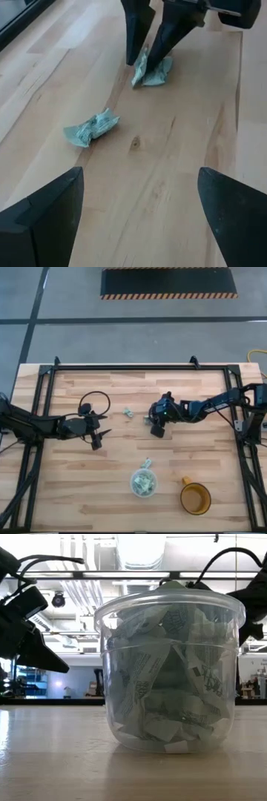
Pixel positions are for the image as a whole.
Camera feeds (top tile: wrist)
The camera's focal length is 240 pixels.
Horizontal and vertical move so the jaws point at the sachet at (153, 72) in m? Reply in plain English.
=> Translate 0.026 m right and 0.030 m up.
Tell me how much farther the gripper must advance to line up with the sachet at (153, 72). Report lengths in m. Reply in plain English.
=> Something like 0.181 m.
